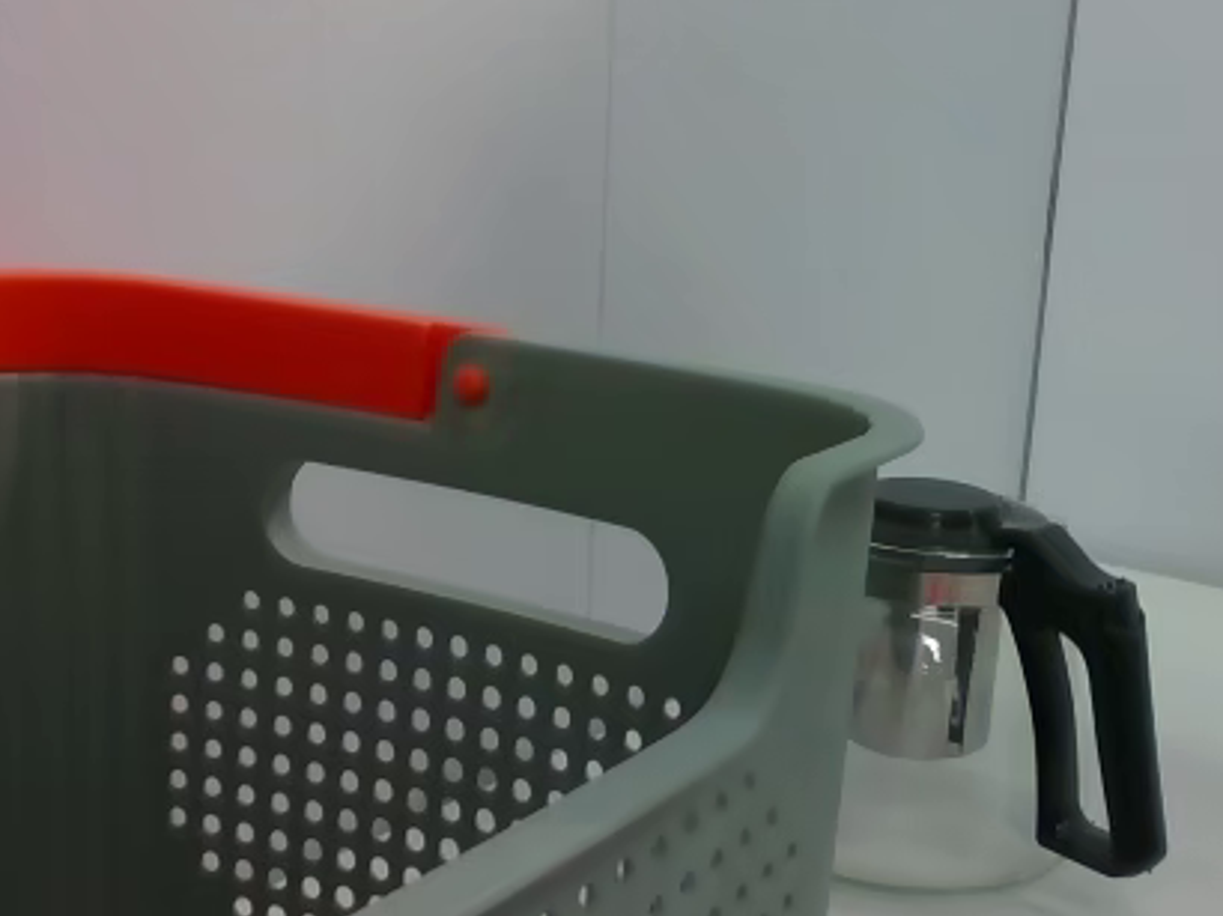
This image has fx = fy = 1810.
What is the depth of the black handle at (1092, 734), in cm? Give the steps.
Real size ≈ 11.0 cm
Edges: (1058, 525), (1115, 875)
Size in the image = √((1115 − 1058)² + (875 − 525)²) = 355 px
Distance = focal length × real size ÷ size in the image = 1810 × 11.0 ÷ 355 = 56.1 cm
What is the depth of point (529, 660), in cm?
41.9
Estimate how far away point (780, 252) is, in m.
0.76
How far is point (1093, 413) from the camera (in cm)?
99.3
